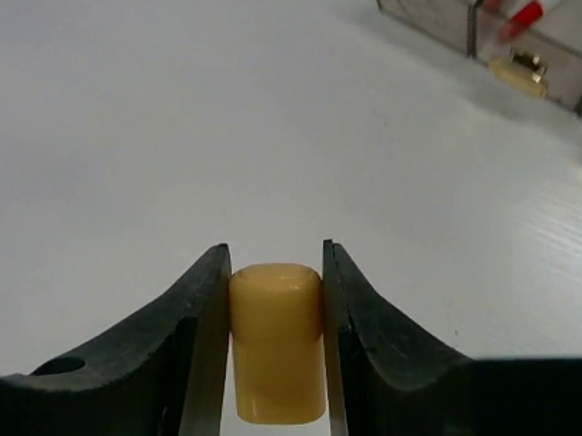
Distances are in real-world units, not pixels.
Between point (x=36, y=269) and point (x=213, y=398), the distance is three hundred seventy-five millimetres.
The range from the camera to point (x=53, y=225) is four hundred forty-four millimetres.
Point (x=105, y=76) is at a depth of four hundred sixty-two millimetres.
The straight-line distance between point (x=105, y=76) and point (x=356, y=313) is four hundred twenty-two millimetres.
The distance from the camera to point (x=572, y=57) comes out to three hundred one millimetres.
Along the camera's viewing axis, point (x=508, y=30) is three hundred twenty millimetres out.
